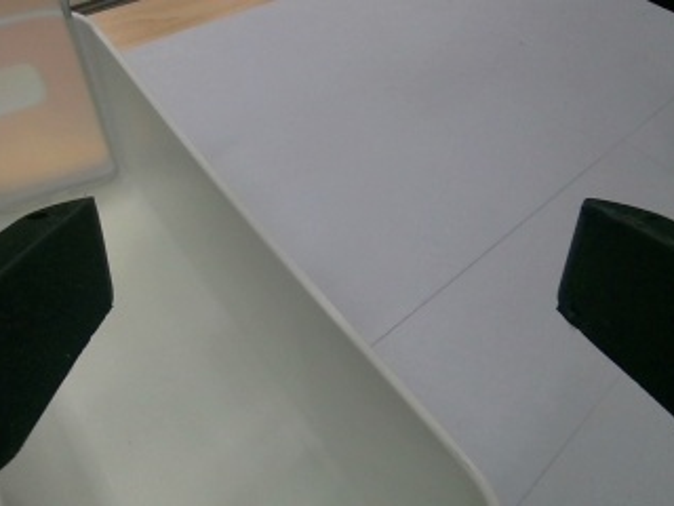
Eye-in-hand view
Q: Quick one: depth of pixel (7, 475)? Give it in centimeters. No need to be exact.
A: 18
Q: Which is farther away in this picture, pixel (464, 473) or pixel (662, 60)?
A: pixel (662, 60)
Q: Using depth, how far is pixel (464, 473) from pixel (352, 443)? Give it in centimeters. No need to be exact.
A: 7
Q: Which one is closer up, pixel (302, 294) or pixel (361, 121)?
A: pixel (302, 294)
Q: Let me check the distance from pixel (295, 443) to pixel (302, 294). Give it in centimeters. No need to be exact.
A: 9
Q: How far away from the viewer does pixel (295, 443) sit? Give it in centimeters. No need to be exact.
A: 20
Q: dist pixel (7, 475) to pixel (662, 60)? Give it in centimeters. No need to be exact.
A: 58
Q: Find the depth of pixel (352, 443). Give it in centimeters. No need to be exact.
A: 17
